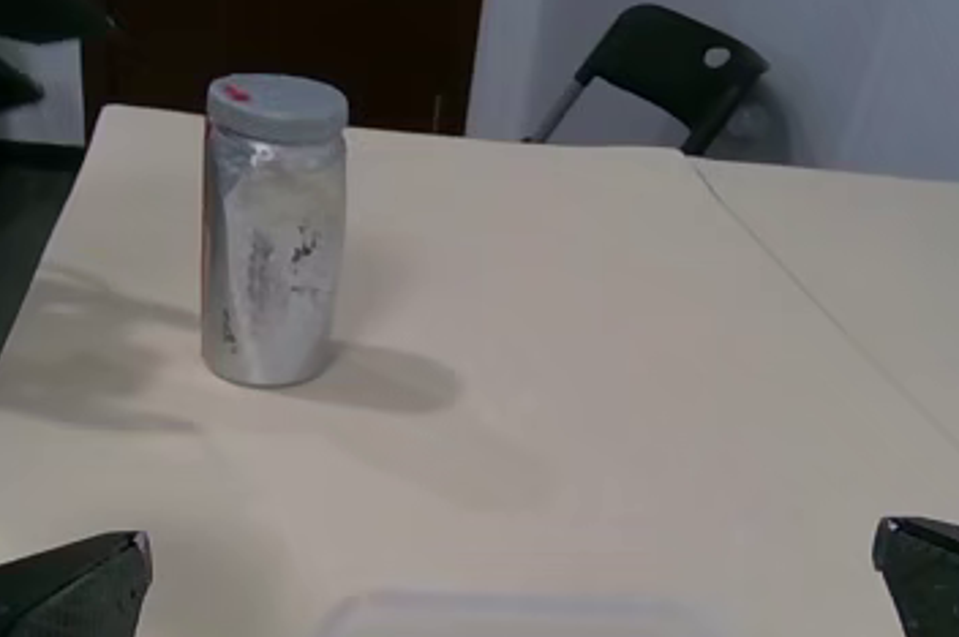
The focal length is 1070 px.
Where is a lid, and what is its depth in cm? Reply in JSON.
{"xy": [276, 110], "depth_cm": 35.8}
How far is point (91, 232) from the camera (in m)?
0.51
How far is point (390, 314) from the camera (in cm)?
47.6
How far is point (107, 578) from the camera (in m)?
0.09
